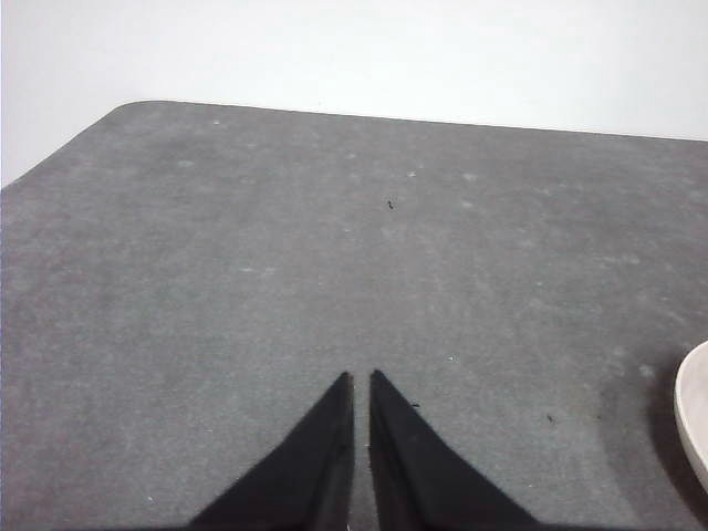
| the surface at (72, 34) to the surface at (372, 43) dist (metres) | 0.382 |
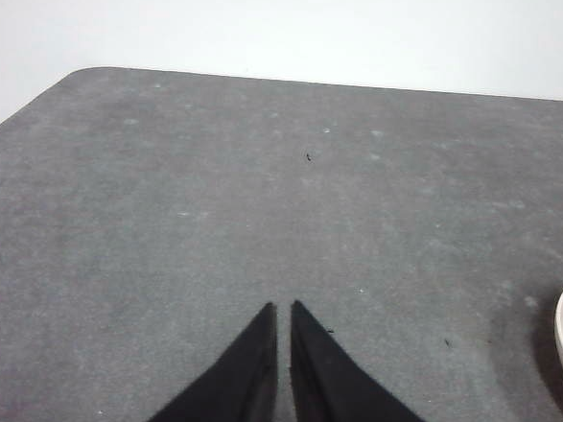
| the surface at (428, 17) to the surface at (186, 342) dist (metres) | 0.603 |
